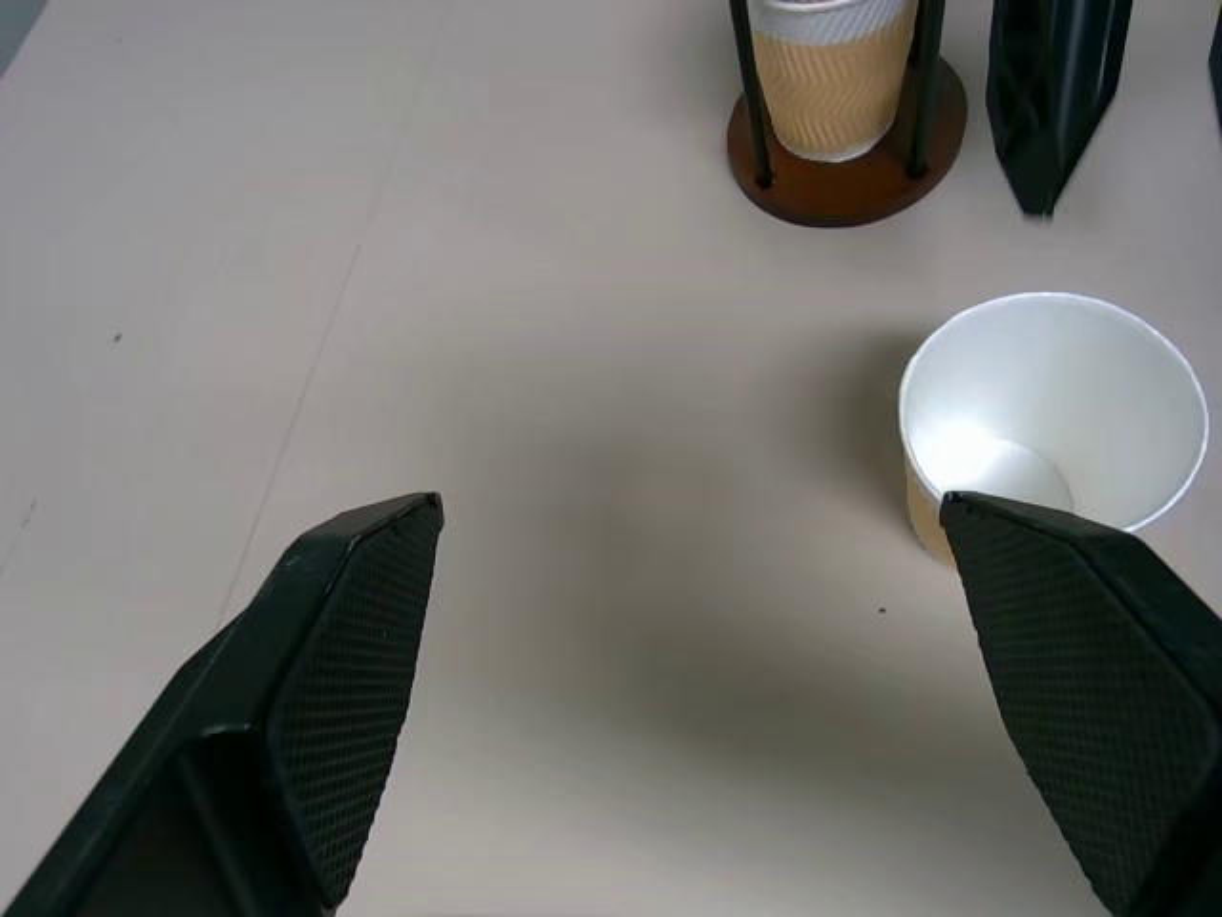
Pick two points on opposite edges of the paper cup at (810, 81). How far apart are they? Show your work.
True size ≈ 5.7 cm
Endpoints: (760, 81), (902, 81)
Size in the image = 902 − 760 = 142 px
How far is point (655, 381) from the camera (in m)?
0.322
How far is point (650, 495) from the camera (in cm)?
30.5
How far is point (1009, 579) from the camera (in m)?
0.087
